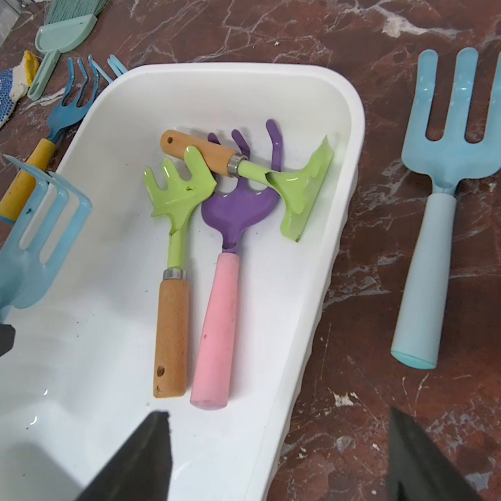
Operator: In this picture, the pink handle at (219, 291) is left of the gripper or right?
Robot: Left.
Operator: how much further forward from the fingertips to the pink handle at (219, 291)
Robot: 5.8 in.
